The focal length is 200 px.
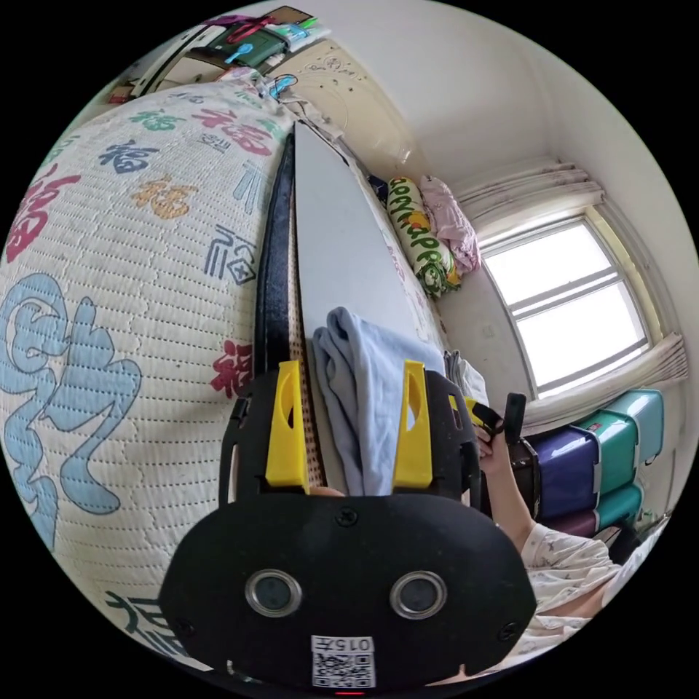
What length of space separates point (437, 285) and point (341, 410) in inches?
91.97

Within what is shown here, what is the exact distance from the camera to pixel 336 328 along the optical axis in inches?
12.30

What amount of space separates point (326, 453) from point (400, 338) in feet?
0.882

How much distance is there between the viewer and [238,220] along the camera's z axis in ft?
0.955

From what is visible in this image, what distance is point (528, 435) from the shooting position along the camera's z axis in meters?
1.476

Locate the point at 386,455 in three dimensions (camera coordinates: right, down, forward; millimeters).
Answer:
(60, 167, 321)

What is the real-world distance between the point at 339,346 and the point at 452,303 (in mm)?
2578

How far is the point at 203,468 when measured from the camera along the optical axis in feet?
0.539

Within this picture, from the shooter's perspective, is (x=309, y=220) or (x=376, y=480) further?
(x=309, y=220)

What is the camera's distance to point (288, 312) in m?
0.329

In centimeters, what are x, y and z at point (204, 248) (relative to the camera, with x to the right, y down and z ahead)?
(-21.8, -15.9, 23.0)

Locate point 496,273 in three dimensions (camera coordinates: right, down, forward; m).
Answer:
(2.013, -1.155, 2.282)

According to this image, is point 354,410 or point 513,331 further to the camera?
point 513,331

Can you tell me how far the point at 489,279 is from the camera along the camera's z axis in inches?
84.04

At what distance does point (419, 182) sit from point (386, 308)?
100.29 inches

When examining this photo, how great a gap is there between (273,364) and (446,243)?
224.2 cm

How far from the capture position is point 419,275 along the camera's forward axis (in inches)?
79.64

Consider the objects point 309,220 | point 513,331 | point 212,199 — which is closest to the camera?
point 212,199

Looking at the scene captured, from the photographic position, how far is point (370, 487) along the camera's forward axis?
11.54 inches

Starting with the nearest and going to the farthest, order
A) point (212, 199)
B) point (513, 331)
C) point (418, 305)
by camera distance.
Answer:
1. point (212, 199)
2. point (418, 305)
3. point (513, 331)

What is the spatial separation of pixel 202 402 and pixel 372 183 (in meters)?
2.904

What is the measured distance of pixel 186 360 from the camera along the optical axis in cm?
18.8

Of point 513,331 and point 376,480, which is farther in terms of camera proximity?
point 513,331
